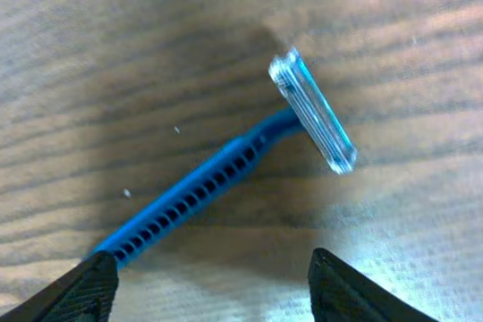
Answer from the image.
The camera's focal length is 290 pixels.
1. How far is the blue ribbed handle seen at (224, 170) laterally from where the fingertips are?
0.8 centimeters to the right
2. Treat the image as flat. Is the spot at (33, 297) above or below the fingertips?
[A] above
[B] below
B
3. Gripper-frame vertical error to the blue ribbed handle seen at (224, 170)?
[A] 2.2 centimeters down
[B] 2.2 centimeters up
B
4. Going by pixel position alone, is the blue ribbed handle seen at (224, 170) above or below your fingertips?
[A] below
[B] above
B
